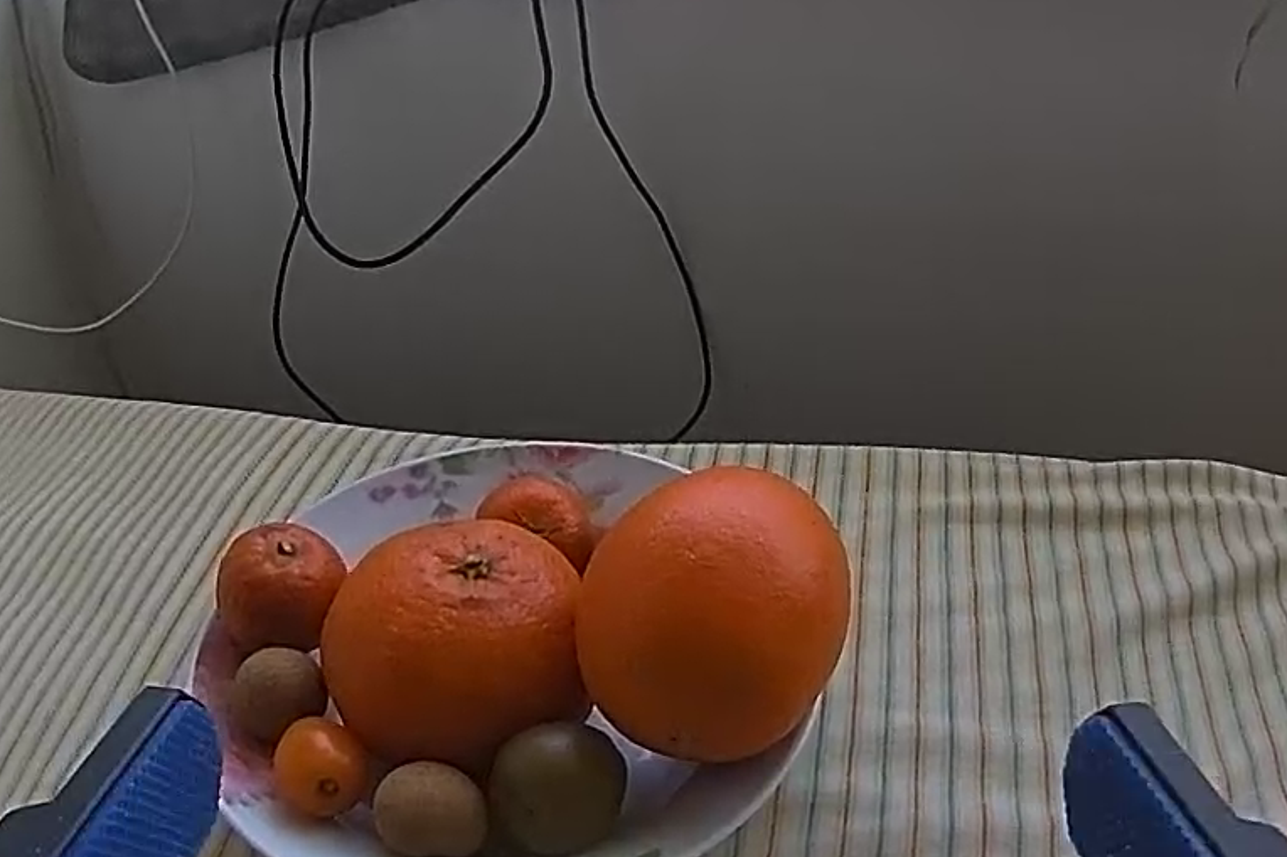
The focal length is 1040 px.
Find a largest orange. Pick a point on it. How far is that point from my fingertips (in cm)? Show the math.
Where the fingertips would meet: at (643, 696), depth ≈ 12.9 cm
Largest orange: at (716, 598), depth ≈ 21.7 cm
Ahead = object depth - fingertip depth = 21.7 - 12.9 = 8.8 cm
Right of the fingertips ≈ 1.6 cm
Down from the fingertips ≈ 0.3 cm
Distance = √(ahead² + right² + down²) = √(8.8² + 1.6² + 0.3²) = 8.9 cm
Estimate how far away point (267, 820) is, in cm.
22.5
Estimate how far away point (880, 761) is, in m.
0.265
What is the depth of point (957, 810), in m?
0.249
